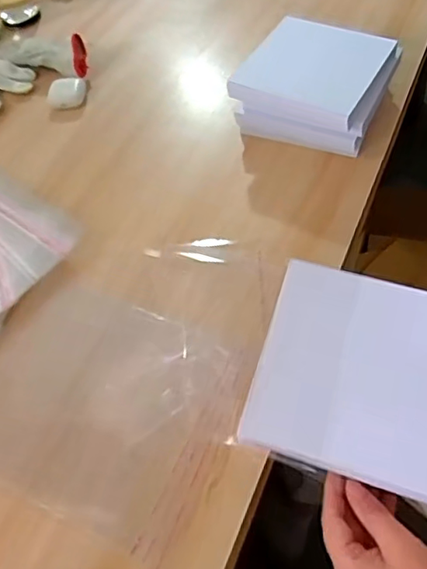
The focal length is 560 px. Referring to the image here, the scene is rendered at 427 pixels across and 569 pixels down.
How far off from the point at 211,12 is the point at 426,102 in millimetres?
1117

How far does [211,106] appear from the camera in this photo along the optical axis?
0.709 meters

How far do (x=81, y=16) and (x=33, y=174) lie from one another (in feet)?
1.241

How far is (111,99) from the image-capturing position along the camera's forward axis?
29.72 inches

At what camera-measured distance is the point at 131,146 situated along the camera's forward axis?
693 mm

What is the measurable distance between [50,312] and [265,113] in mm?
316

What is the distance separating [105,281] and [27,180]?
185 mm

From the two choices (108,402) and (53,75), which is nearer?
(108,402)

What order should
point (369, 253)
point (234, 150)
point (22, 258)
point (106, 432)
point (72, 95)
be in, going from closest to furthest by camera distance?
point (106, 432) → point (22, 258) → point (234, 150) → point (72, 95) → point (369, 253)

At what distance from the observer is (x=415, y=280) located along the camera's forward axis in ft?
3.652

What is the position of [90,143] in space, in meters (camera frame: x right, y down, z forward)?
(-0.155, -0.180, 0.701)

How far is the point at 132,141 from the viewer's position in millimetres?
697

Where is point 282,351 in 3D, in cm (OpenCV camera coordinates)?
(5.5, 4.9, 45.8)

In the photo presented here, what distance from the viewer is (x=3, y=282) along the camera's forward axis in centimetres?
57.9

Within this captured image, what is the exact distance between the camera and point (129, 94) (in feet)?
2.488

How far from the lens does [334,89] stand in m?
0.596

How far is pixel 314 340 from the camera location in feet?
1.508

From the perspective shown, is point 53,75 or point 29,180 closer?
point 29,180

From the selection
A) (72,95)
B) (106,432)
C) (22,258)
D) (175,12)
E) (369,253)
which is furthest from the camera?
(369,253)

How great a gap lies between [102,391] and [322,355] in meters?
0.213

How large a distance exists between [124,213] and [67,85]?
25.6cm

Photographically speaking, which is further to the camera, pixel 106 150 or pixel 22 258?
pixel 106 150

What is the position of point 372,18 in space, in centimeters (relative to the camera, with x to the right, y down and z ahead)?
(24.6, -41.0, 80.4)
